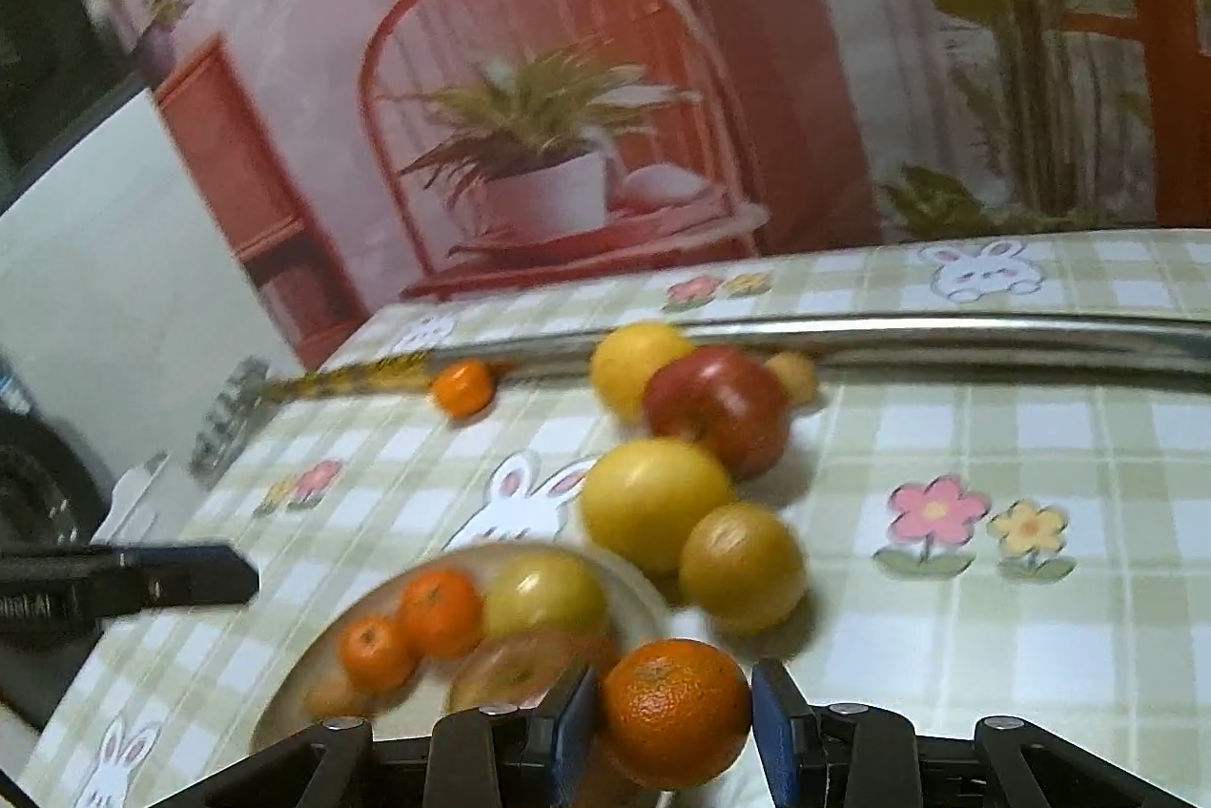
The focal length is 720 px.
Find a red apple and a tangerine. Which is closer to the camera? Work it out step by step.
Red apple: pixel (714, 397), depth ≈ 29.0 cm
Tangerine: pixel (671, 702), depth ≈ 13.0 cm
Depths: 13.0 < 29.0
Closer: tangerine
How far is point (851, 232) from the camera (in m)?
0.65
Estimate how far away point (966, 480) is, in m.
0.28
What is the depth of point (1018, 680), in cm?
21.0
